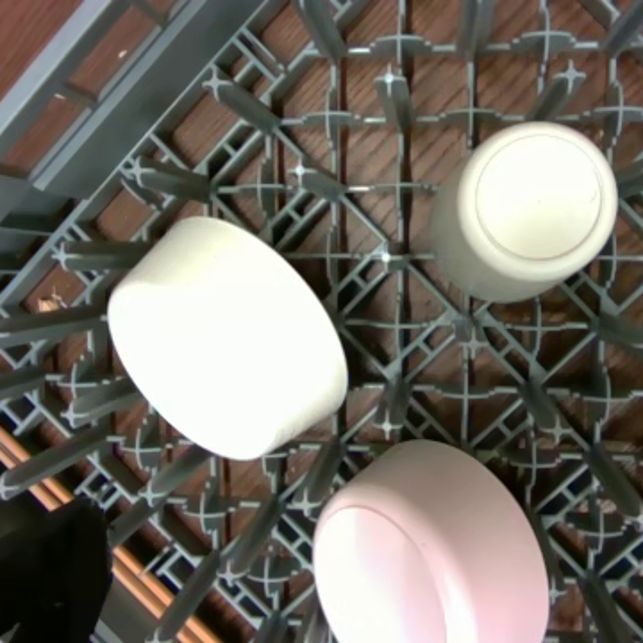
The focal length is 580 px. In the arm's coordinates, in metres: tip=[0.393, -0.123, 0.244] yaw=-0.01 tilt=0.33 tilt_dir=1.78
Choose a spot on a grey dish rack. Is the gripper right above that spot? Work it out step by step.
Grey dish rack: at (497, 381)
Going straight down, the gripper lands at: (415, 335)
Offset right in the picture ≈ 0.048 m
Offset up in the picture ≈ -0.027 m
Picture right, in the arm's axes = (cos(yaw), sin(yaw)) = (cos(-0.01), sin(-0.01)) = (1.000, -0.010)
Picture up, in the arm's axes = (-sin(yaw), cos(yaw)) = (0.010, 1.000)
Move = offset right · picture right + offset up · picture up = 0.048 · (1.000, -0.010) + (-0.027) · (0.010, 1.000) = (0.048, -0.027) m
New position = tip + move = (0.393, -0.123) + (0.048, -0.027) = (0.441, -0.150) m
Distance to move = √(0.048² + (-0.027)²) = 0.055 m
Lined up (within 0.02 m)? 0.055 ≥ 0.02, so no
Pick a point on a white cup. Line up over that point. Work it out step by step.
White cup: at (227, 342)
Going straight down, the gripper lands at: (415, 335)
Offset right in the picture ≈ -0.072 m
Offset up in the picture ≈ 0.010 m
Picture right, in the arm's axes = (cos(yaw), sin(yaw)) = (cos(-0.01), sin(-0.01)) = (1.000, -0.010)
Picture up, in the arm's axes = (-sin(yaw), cos(yaw)) = (0.010, 1.000)
Move = offset right · picture right + offset up · picture up = -0.072 · (1.000, -0.010) + 0.010 · (0.010, 1.000) = (-0.072, 0.011) m
New position = tip + move = (0.393, -0.123) + (-0.072, 0.011) = (0.321, -0.112) m
Distance to move = √((-0.072)² + 0.011²) = 0.073 m
Already lined up (within 0.02 m)? 0.073 ≥ 0.02, so no
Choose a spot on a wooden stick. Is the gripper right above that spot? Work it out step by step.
Wooden stick: at (0, 443)
Going straight down, the gripper lands at: (415, 335)
Offset right in the picture ≈ -0.254 m
Offset up in the picture ≈ -0.071 m
Picture right, in the arm's axes = (cos(yaw), sin(yaw)) = (cos(-0.01), sin(-0.01)) = (1.000, -0.010)
Picture up, in the arm's axes = (-sin(yaw), cos(yaw)) = (0.010, 1.000)
Move = offset right · picture right + offset up · picture up = -0.254 · (1.000, -0.010) + (-0.071) · (0.010, 1.000) = (-0.255, -0.068) m
New position = tip + move = (0.393, -0.123) + (-0.255, -0.068) = (0.138, -0.191) m
Distance to move = √((-0.255)² + (-0.068)²) = 0.264 m
Lined up (within 0.02 m)? 0.264 ≥ 0.02, so no
